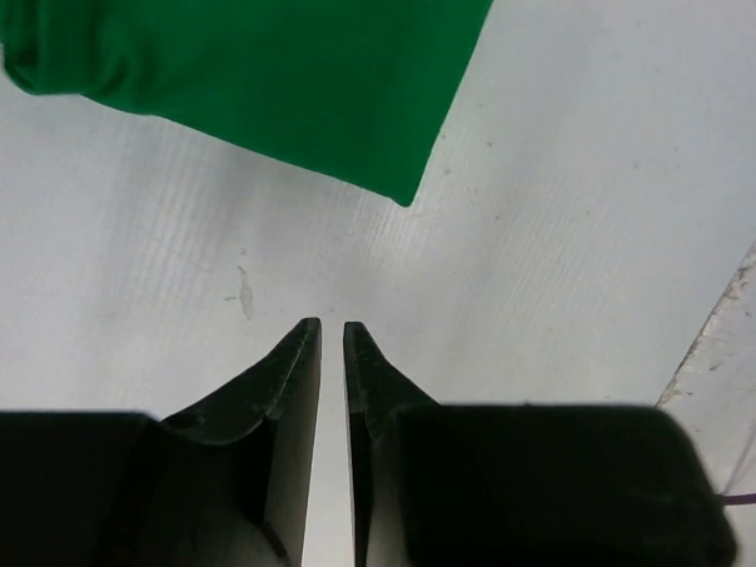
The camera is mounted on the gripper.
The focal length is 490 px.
Please check if the fingers are aligned to the green cloth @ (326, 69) within 3 centimeters.
A: Yes B: No
A: Yes
